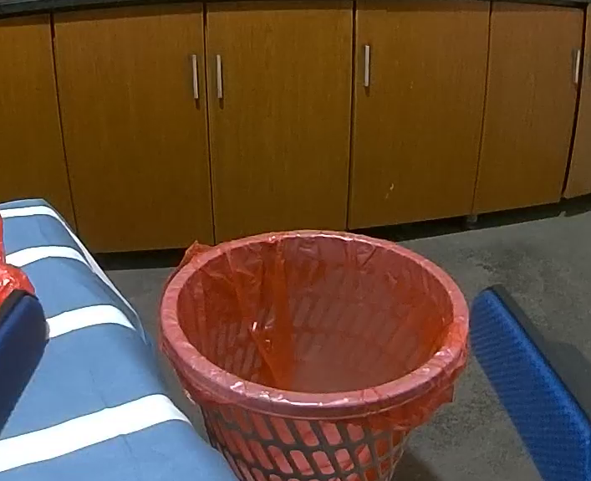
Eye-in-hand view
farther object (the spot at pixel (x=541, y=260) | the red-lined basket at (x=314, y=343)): The spot at pixel (x=541, y=260)
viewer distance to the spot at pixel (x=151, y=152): 1.26 m
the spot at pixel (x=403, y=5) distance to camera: 1.21 m
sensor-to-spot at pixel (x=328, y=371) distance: 0.63 m
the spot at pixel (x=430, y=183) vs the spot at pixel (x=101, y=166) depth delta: 0.23 m
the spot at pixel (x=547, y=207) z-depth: 1.72 m
